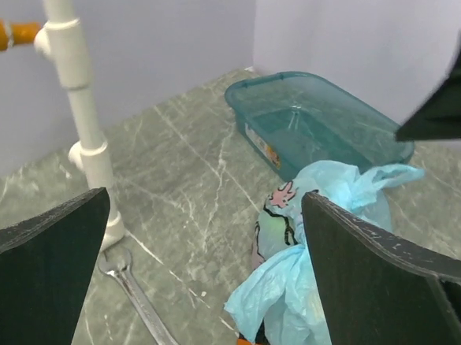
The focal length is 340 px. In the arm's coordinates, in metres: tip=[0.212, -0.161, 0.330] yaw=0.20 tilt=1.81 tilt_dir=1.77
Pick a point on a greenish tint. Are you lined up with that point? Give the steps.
Greenish tint: pixel (273, 235)
Where the gripper would land if lowered vertically: below the picture
Offset right in the picture ~ 0.081 m
Offset up in the picture ~ 0.185 m
Picture right, in the arm's axes = (cos(yaw), sin(yaw)) = (cos(0.20), sin(0.20)) = (0.980, 0.199)
Picture up, in the arm's axes = (-sin(yaw), cos(yaw)) = (-0.199, 0.980)
Move = offset right * picture right + offset up * picture up = 0.081 * (0.980, 0.199) + 0.185 * (-0.199, 0.980) = (0.043, 0.197) m
Goal = tip + move = (0.212, -0.161) + (0.043, 0.197) = (0.255, 0.036) m
Length of the move = sqrt(0.043**2 + 0.197**2) = 0.202 m
Lined up (within 0.02 m)? 0.202 >= 0.02, so no
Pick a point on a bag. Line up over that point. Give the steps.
Bag: pixel (334, 183)
Where the gripper would land if lowered vertically: below the picture
Offset right in the picture ~ 0.163 m
Offset up in the picture ~ 0.231 m
Picture right, in the arm's axes = (cos(yaw), sin(yaw)) = (cos(0.20), sin(0.20)) = (0.980, 0.199)
Picture up, in the arm's axes = (-sin(yaw), cos(yaw)) = (-0.199, 0.980)
Move = offset right * picture right + offset up * picture up = 0.163 * (0.980, 0.199) + 0.231 * (-0.199, 0.980) = (0.114, 0.259) m
Goal = tip + move = (0.212, -0.161) + (0.114, 0.259) = (0.326, 0.098) m
Length of the move = sqrt(0.114**2 + 0.259**2) = 0.283 m
Lined up before moving (within 0.02 m)? 0.283 >= 0.02, so no
